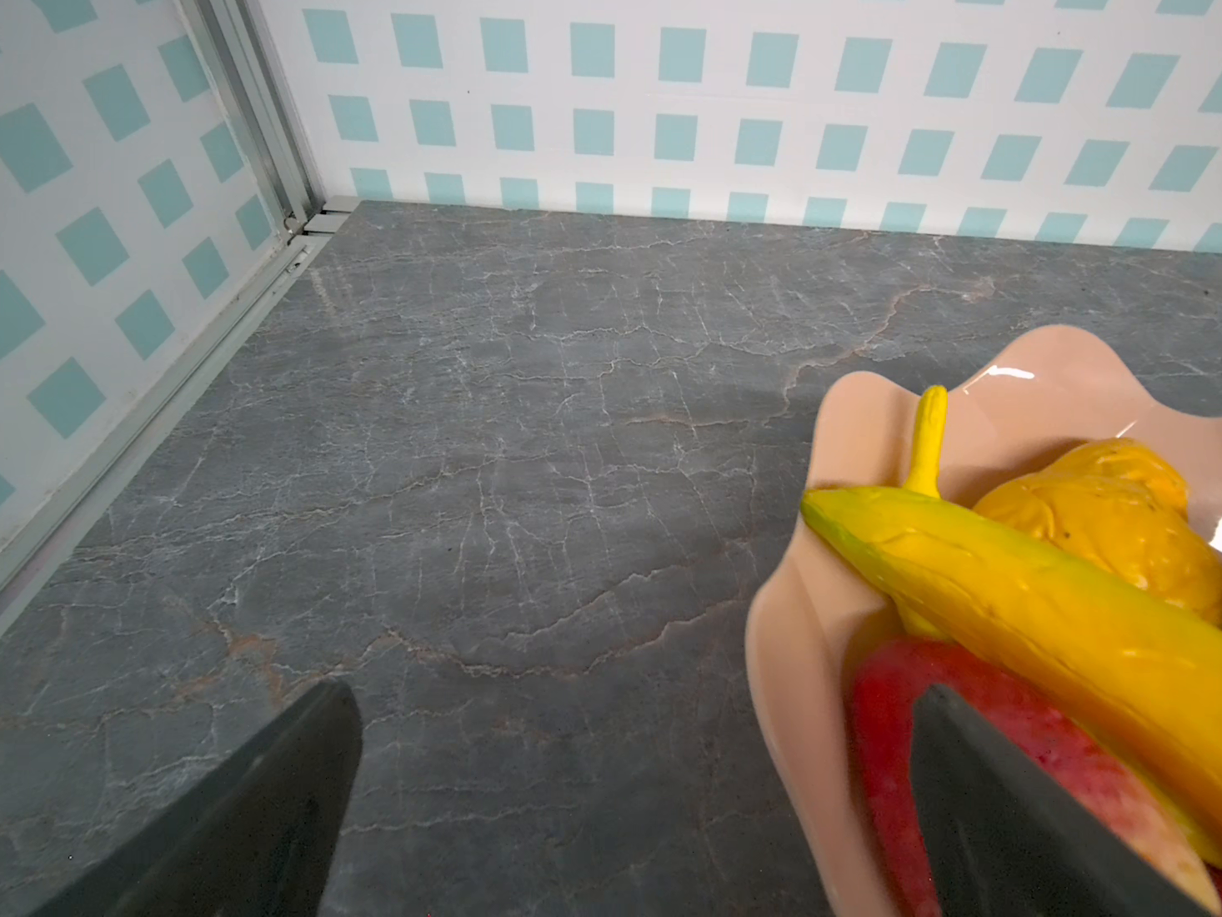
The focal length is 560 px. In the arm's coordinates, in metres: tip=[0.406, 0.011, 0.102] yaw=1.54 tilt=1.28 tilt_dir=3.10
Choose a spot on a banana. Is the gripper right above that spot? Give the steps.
Banana: at (1118, 652)
Where the gripper would land: (613, 852)
Error right in the image ≈ 0.106 m
Error up in the image ≈ 0.018 m
Image right, in the arm's axes = (cos(yaw), sin(yaw)) = (cos(1.54), sin(1.54)) = (0.031, 1.000)
Image up, in the arm's axes = (-sin(yaw), cos(yaw)) = (-1.000, 0.031)
Move = error right × image right + error up × image up = 0.106 × (0.031, 1.000) + 0.018 × (-1.000, 0.031) = (-0.015, 0.107) m
Goal = tip + move = (0.406, 0.011) + (-0.015, 0.107) = (0.391, 0.118) m
Length of the move = √((-0.015)² + 0.107²) = 0.108 m
Lined up (within 0.02 m)? 0.108 ≥ 0.02, so no
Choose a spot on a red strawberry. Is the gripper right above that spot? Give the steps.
Red strawberry: at (882, 697)
Where the gripper would land: (613, 852)
Error right in the image ≈ 0.067 m
Error up in the image ≈ 0.021 m
Image right, in the arm's axes = (cos(yaw), sin(yaw)) = (cos(1.54), sin(1.54)) = (0.031, 1.000)
Image up, in the arm's axes = (-sin(yaw), cos(yaw)) = (-1.000, 0.031)
Move = error right × image right + error up × image up = 0.067 × (0.031, 1.000) + 0.021 × (-1.000, 0.031) = (-0.019, 0.068) m
Goal = tip + move = (0.406, 0.011) + (-0.019, 0.068) = (0.387, 0.079) m
Length of the move = √((-0.019)² + 0.068²) = 0.071 m
Lined up (within 0.02 m)? 0.071 ≥ 0.02, so no
